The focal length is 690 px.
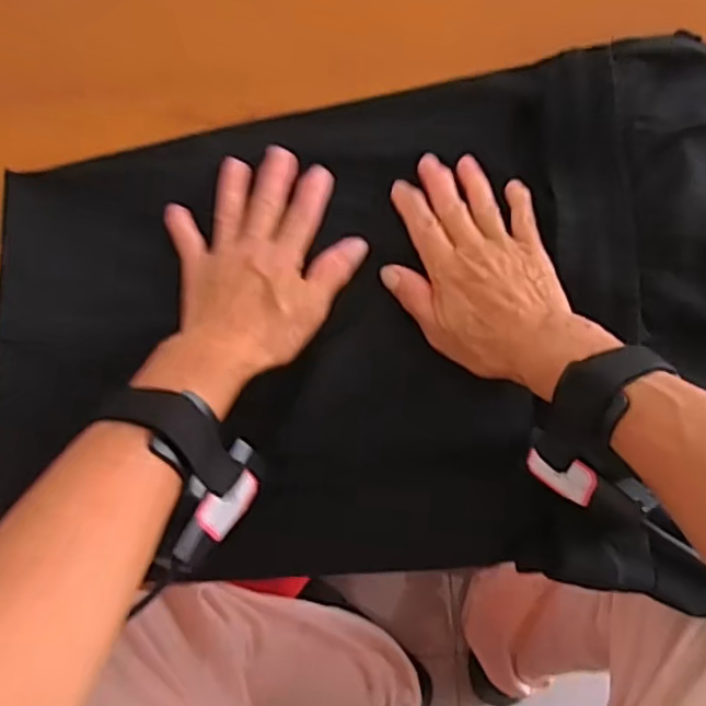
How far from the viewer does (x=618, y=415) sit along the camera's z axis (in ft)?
0.99

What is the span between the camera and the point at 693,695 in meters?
0.38

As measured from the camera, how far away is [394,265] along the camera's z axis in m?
0.42

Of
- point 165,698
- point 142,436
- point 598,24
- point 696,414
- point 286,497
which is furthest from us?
point 598,24

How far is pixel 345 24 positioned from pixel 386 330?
0.27 m

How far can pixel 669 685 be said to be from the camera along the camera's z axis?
383mm

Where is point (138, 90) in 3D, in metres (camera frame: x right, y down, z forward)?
(-0.160, -0.198, 0.531)

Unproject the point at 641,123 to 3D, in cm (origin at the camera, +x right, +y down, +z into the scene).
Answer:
(17.8, -14.2, 40.9)

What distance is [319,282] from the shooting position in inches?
16.37

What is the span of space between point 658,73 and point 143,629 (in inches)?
19.25

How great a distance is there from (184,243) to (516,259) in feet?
0.66

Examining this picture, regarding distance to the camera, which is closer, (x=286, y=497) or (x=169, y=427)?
(x=169, y=427)

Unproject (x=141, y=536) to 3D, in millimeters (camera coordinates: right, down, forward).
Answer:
(-89, 78, 300)

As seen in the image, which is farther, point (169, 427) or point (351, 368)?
point (351, 368)

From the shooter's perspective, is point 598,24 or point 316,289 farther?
point 598,24

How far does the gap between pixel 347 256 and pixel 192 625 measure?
286mm

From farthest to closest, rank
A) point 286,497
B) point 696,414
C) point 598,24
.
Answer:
point 598,24
point 286,497
point 696,414

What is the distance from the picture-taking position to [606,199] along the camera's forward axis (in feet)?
1.33

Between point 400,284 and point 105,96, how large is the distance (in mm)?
288

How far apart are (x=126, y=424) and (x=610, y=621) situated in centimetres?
36.9

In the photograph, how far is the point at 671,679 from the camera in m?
0.38

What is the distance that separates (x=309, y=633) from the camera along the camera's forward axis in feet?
2.06

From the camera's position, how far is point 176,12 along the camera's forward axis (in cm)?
52.8
